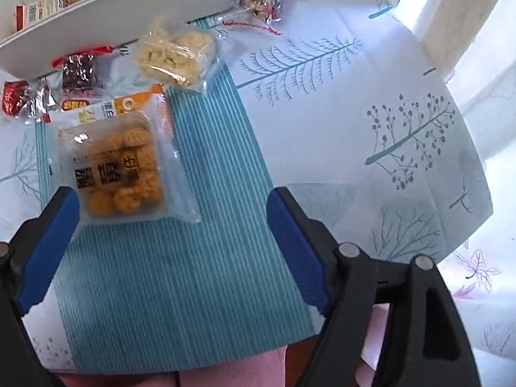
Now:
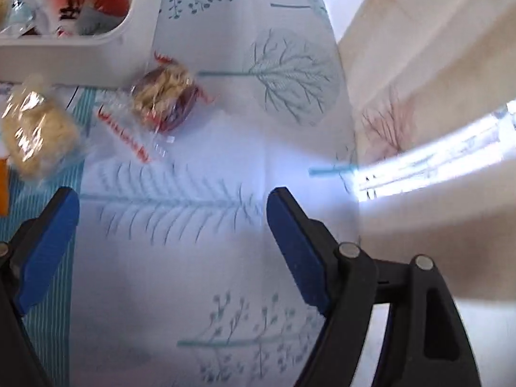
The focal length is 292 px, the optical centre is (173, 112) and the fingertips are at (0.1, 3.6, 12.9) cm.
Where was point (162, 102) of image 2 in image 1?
out of view
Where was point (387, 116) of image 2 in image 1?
out of view
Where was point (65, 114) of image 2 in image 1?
[200, 30]
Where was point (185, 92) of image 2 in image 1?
out of view
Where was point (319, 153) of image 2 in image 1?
[367, 5]
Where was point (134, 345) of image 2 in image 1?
[340, 183]
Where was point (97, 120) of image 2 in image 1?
[222, 32]
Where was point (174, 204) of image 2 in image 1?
[305, 62]
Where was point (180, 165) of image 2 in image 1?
[293, 38]
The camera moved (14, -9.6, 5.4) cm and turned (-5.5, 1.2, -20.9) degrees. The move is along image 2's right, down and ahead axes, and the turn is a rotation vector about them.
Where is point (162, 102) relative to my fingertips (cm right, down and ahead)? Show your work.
Same point in image 1: out of view, so can't triangulate
Depth by eye ≈ 21.3 cm
Right of the camera = (x − centre x) × depth ÷ focal length = (162 − 173) × 21.3 ÷ 292 = -0.8 cm
Down from the camera = (y − centre y) × depth ÷ focal length = (102 − 112) × 21.3 ÷ 292 = -0.7 cm
From the fingertips = (right, down, depth) − fingertips = (-0.8, -0.7, 21.3) − (0.1, 3.6, 12.9) = (-0.9, -4.3, 8.4) cm
Is that point where the fingertips would close? no
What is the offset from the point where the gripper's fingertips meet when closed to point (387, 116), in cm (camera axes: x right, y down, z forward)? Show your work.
Same point in image 1: out of view, so can't triangulate
Depth by eye ≈ 16.5 cm
Right of the camera ≈ 15.1 cm
Down from the camera ≈ 0.3 cm
From the fingertips = (right, down, depth) − fingertips = (15.1, 0.3, 16.5) − (0.1, 3.6, 12.9) = (15.0, -3.3, 3.6) cm
Is that point where the fingertips would close? no
